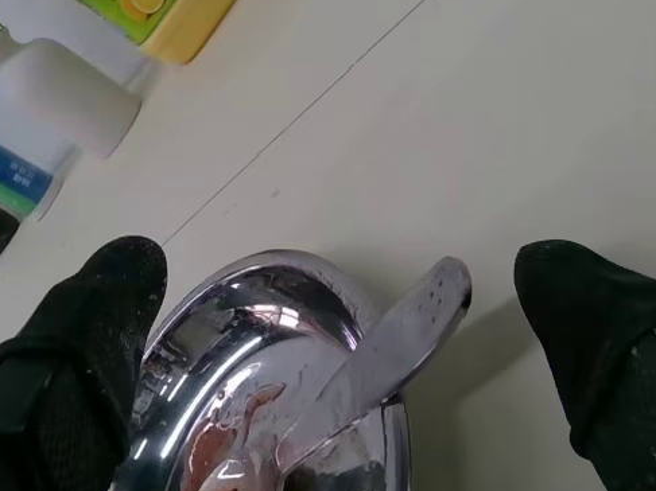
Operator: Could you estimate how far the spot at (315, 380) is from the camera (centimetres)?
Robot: Approx. 17.3 centimetres.
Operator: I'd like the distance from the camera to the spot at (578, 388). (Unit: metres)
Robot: Approx. 0.082 metres.
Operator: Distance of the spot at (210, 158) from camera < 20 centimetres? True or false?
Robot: False.
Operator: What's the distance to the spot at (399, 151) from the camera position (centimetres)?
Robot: Approx. 20.6 centimetres.
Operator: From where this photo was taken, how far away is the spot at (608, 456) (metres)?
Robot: Approx. 0.077 metres.
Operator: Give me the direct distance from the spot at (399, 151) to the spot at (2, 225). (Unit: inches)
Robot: Approx. 27.8 inches.
